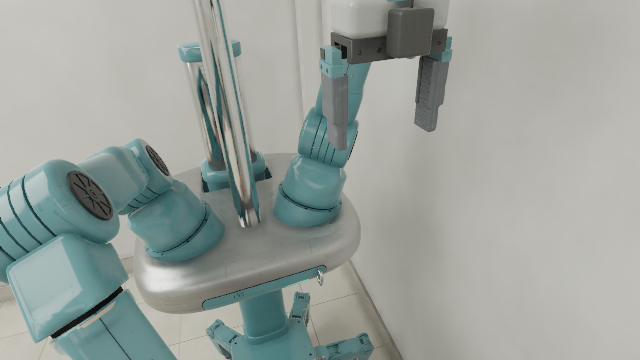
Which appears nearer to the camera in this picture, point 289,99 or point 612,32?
point 612,32

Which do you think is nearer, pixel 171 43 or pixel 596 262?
pixel 596 262

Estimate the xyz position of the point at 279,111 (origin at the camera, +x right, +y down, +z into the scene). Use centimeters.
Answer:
(-20.4, -34.5, 174.9)

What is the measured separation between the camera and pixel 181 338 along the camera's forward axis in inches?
62.50

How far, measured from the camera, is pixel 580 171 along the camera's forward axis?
1.663ft

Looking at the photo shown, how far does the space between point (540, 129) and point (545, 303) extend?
0.31 meters

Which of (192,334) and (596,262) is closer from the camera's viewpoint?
(596,262)

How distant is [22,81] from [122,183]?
1357 mm

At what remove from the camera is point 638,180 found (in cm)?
43.5

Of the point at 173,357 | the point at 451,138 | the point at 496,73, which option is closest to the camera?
the point at 173,357

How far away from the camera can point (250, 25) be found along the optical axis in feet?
4.97

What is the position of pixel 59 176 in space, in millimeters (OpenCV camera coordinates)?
(-232, -3, 308)

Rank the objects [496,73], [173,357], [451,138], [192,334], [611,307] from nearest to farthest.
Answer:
[173,357], [611,307], [496,73], [451,138], [192,334]

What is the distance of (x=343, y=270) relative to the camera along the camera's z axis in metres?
1.89

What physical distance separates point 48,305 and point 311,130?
19.61 inches

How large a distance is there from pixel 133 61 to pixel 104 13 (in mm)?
192

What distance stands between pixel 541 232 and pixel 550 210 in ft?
0.16

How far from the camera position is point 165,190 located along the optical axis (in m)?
0.65

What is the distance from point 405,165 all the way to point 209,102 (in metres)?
0.57

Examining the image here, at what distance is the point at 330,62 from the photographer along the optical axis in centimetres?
30.2

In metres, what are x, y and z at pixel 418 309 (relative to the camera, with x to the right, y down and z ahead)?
(0.322, 0.423, 1.134)

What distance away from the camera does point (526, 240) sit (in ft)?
2.07

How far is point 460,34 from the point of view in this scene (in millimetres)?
696
